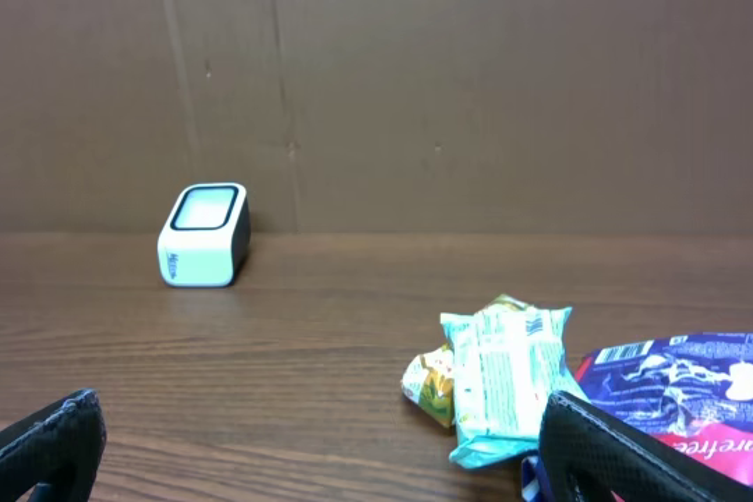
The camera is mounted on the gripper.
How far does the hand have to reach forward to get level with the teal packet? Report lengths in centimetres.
14.1 cm

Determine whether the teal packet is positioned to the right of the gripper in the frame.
Yep

